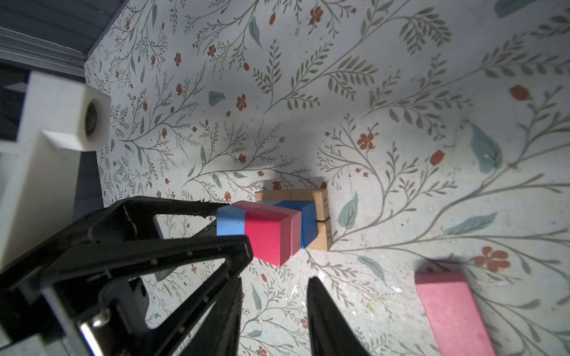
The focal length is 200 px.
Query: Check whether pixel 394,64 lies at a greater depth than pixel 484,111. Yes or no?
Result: Yes.
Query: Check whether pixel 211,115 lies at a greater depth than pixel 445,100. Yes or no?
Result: Yes.
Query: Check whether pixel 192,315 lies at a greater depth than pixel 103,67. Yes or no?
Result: No.
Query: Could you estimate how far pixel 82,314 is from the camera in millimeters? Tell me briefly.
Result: It's about 74 millimetres away.
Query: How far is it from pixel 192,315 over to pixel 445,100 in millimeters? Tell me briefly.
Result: Approximately 197 millimetres.
